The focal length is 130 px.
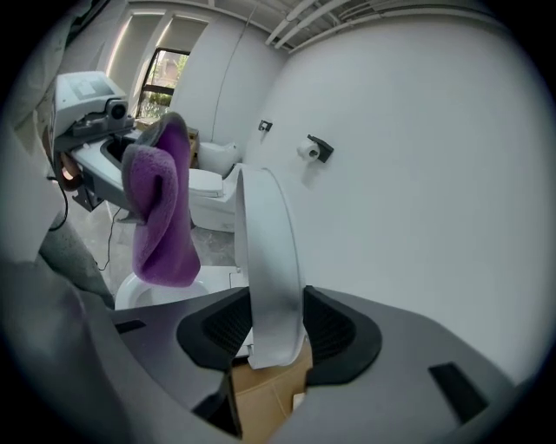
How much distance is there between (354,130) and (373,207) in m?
0.424

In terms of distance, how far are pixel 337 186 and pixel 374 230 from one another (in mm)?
280

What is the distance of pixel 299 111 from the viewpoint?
0.948 m

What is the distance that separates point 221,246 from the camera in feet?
3.727

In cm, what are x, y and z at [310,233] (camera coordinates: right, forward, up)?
(18.6, 72.2, -6.2)

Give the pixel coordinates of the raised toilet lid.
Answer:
[270, 260]

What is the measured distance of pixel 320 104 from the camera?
29.43 inches

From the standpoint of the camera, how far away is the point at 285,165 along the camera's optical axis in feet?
3.341

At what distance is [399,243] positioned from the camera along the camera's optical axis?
365 millimetres

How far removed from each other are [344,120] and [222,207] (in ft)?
3.519

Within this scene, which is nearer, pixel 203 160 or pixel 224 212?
pixel 224 212

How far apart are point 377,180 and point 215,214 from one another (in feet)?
3.950

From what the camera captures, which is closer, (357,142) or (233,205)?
(357,142)

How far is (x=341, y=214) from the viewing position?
1.901 feet

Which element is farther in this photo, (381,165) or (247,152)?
(247,152)

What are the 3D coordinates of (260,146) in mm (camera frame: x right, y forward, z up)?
(-222, 1538, 987)

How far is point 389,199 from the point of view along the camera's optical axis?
408 mm

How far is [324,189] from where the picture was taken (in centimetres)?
67.8
